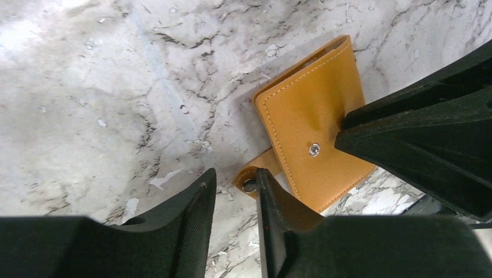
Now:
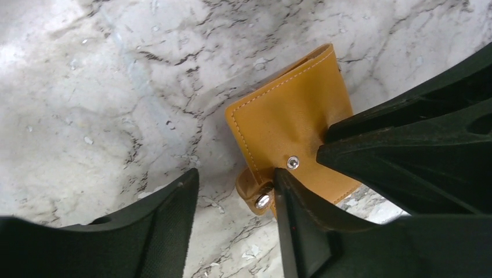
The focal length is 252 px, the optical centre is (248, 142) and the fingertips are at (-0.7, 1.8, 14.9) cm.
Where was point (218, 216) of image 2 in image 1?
[227, 203]
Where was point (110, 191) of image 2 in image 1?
[122, 177]
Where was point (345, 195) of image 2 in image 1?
[357, 182]
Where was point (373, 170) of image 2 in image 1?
[390, 153]
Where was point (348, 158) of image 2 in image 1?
[368, 142]
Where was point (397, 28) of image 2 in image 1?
[398, 21]
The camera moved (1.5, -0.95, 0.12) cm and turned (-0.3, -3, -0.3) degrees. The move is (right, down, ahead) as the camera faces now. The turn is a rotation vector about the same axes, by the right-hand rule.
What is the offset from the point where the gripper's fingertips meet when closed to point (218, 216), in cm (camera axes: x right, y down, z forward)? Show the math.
Same point in image 1: (227, 203)
Lens distortion: small
Without the rotation = (227, 203) rotated by (0.3, 3, 0.3) degrees = (240, 201)
Shift in x = 240 - 218 = 22 px
Pixels from centre = 240 - 248 = -8 px
Depth = (focal length * move right - pixels from centre * move ahead) / shift = (252 * 1.5 - (-8) * 0.12) / 22 = (378 - (-0.96)) / 22 = 378.96 / 22 = 17.2 cm
Right of the camera = (x - centre x) * depth / focal length = (218 - 248) * 17.2 / 252 = -2.0 cm
Down from the camera = (y - centre y) * depth / focal length = (216 - 142) * 17.2 / 252 = 5.1 cm
From the fingertips = (right, down, depth) - fingertips = (-2.0, 5.1, 17.2) - (-0.7, 1.8, 14.9) = (-1.3, 3.3, 2.3) cm
Between the fingers? no
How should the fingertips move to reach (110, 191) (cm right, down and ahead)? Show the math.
Same point in image 1: (122, 177)
Lens distortion: small
Without the rotation = (122, 177) rotated by (0.3, 3, 0.3) degrees = (138, 174)
Shift in x = 138 - 110 = 28 px
Pixels from centre = 138 - 248 = -110 px
Depth = (focal length * move right - pixels from centre * move ahead) / shift = (252 * 1.5 - (-110) * 0.12) / 28 = (378 - (-13.2)) / 28 = 391.2 / 28 = 14.0 cm
Right of the camera = (x - centre x) * depth / focal length = (110 - 248) * 14.0 / 252 = -7.7 cm
Down from the camera = (y - centre y) * depth / focal length = (191 - 142) * 14.0 / 252 = 2.7 cm
From the fingertips = (right, down, depth) - fingertips = (-7.7, 2.7, 14.0) - (-0.7, 1.8, 14.9) = (-7.0, 0.9, -0.9) cm
Between the fingers? no
